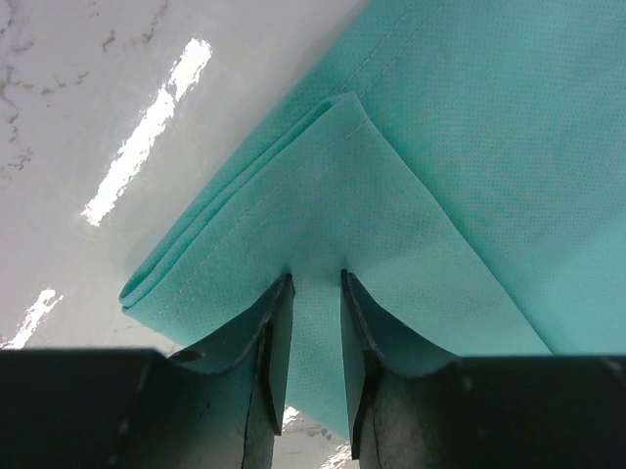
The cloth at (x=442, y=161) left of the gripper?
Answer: No.
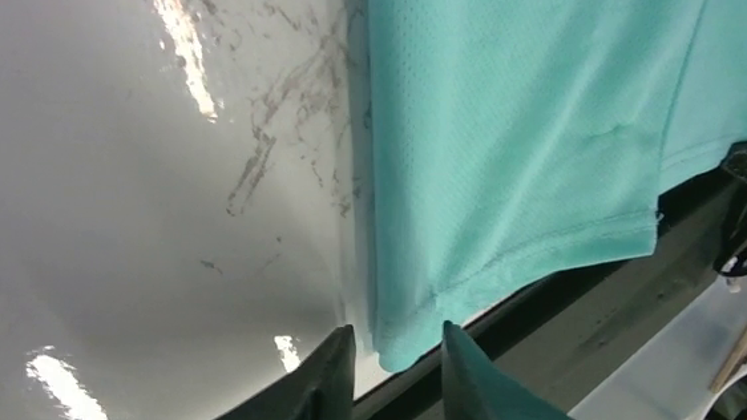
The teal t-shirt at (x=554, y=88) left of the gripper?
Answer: No.
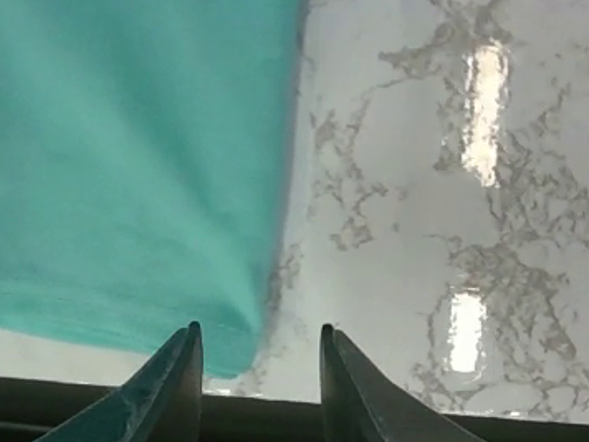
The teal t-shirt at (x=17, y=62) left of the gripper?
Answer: Yes.
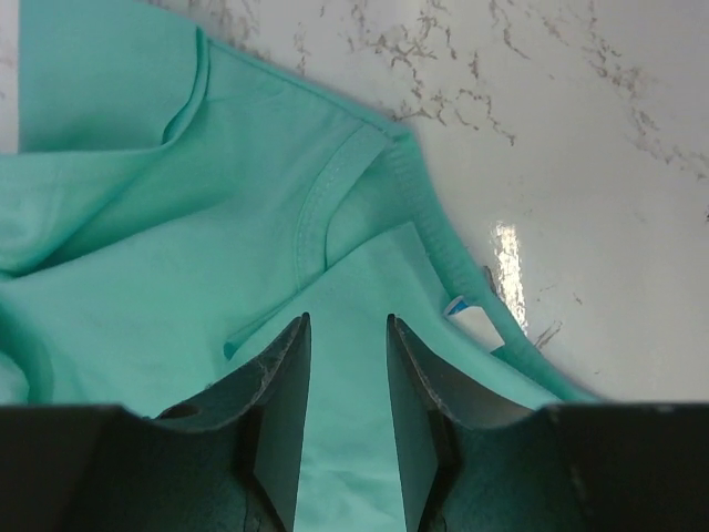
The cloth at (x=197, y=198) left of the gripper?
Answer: Yes.
